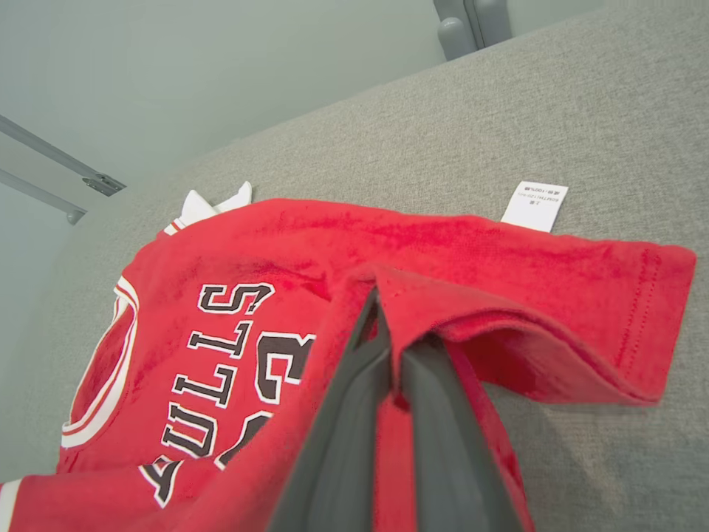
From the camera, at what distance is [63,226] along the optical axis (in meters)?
0.906

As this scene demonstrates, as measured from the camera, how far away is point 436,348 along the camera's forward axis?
7.8 centimetres

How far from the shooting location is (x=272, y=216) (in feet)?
0.777

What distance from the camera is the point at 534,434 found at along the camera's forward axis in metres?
0.143

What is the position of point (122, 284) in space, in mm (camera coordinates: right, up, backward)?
(-210, -17, -340)

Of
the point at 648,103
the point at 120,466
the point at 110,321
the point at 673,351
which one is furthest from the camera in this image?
the point at 110,321

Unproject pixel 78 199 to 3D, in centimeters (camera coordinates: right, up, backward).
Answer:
(-69.5, 16.7, -94.5)

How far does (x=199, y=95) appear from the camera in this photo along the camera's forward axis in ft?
2.249

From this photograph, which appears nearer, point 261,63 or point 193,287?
point 193,287

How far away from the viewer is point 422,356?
75 mm

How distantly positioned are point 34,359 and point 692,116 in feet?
2.023

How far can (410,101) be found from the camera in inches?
10.97

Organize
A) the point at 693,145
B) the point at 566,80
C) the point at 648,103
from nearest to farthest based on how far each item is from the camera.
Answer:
the point at 693,145
the point at 648,103
the point at 566,80

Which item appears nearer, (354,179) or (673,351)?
(673,351)

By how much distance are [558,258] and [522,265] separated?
16mm

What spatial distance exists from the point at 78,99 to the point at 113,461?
768 millimetres

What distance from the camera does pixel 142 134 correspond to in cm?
80.9

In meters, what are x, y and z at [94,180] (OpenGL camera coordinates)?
(-0.676, 0.222, -0.973)

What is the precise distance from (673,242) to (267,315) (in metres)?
0.214

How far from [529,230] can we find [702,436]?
0.340ft

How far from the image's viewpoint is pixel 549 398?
5.60 inches

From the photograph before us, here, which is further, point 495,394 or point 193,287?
point 193,287

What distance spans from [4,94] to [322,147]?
0.850 metres
